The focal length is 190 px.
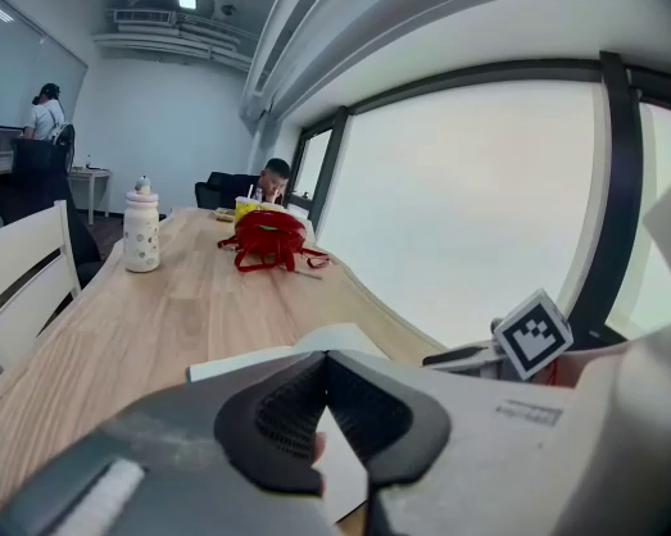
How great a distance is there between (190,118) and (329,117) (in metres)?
2.291

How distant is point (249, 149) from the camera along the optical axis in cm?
259.6

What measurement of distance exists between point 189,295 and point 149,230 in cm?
16.0

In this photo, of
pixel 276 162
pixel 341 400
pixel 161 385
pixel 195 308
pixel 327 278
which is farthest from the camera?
pixel 276 162

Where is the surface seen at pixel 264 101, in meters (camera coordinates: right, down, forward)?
(-0.813, -1.977, 1.738)

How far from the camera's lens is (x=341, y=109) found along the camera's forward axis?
1282 mm

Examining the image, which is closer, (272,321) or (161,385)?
(161,385)

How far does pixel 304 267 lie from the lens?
622mm

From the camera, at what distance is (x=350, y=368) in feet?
0.280

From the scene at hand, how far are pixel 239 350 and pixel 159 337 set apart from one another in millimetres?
116

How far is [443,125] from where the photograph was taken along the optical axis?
744mm

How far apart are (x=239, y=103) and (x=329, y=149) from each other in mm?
2281

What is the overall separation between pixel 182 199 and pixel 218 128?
1.257 m

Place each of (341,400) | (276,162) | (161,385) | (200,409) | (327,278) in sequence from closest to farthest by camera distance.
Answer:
(200,409)
(341,400)
(161,385)
(327,278)
(276,162)

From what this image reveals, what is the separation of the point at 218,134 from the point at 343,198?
99.50 inches

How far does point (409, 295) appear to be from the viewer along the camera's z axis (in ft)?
3.014

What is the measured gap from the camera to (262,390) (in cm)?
6.2

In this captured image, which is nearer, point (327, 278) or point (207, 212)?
point (327, 278)

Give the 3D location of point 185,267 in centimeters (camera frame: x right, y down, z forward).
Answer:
(-35.3, 0.4, 38.2)

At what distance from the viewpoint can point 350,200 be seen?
1.348 metres

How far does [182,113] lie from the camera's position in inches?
72.64

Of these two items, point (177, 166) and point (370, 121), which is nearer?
point (370, 121)

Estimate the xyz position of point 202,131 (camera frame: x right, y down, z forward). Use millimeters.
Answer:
(-1999, -2054, 2116)
